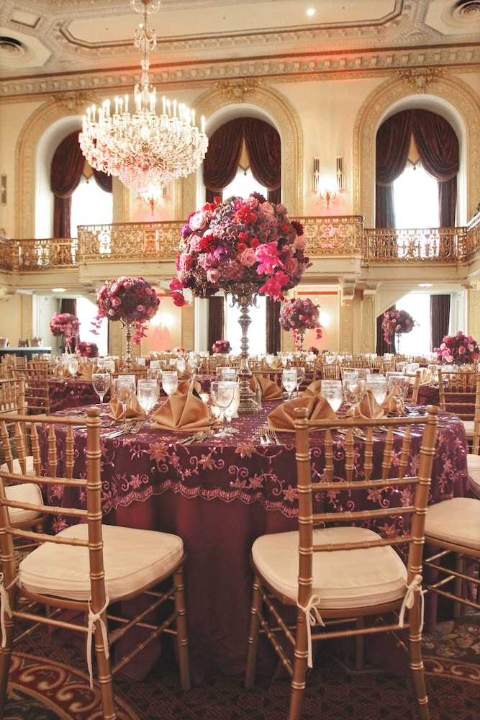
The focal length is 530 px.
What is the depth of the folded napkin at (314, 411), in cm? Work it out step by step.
Opposite edges: (267, 425), (330, 406)
True span ≈ 25.3 cm
Apparent span = sqrt((330 - 267)^2 + (425 - 406)^2) = 66 px
Depth = focal length * true span / apparent span = 530 * 25.3 / 66 = 203.2 cm
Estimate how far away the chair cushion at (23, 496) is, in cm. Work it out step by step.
Opposite edges: (22, 483), (28, 522)
True span ≈ 17.1 cm
Apparent span = sqrt((28 - 22)^2 + (522 - 483)^2) = 39 px
Depth = focal length * true span / apparent span = 530 * 17.1 / 39 = 232.4 cm
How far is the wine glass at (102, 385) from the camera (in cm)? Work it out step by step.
Opposite edges: (101, 372), (101, 404)
True span ≈ 17.0 cm
Apparent span = 404 - 372 = 32 px
Depth = focal length * true span / apparent span = 530 * 17.0 / 32 = 281.6 cm
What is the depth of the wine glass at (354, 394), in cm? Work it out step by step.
Opposite edges: (354, 368), (352, 415)
True span ≈ 20.2 cm
Apparent span = sqrt((354 - 352)^2 + (415 - 368)^2) = 47 px
Depth = focal length * true span / apparent span = 530 * 20.2 / 47 = 227.8 cm
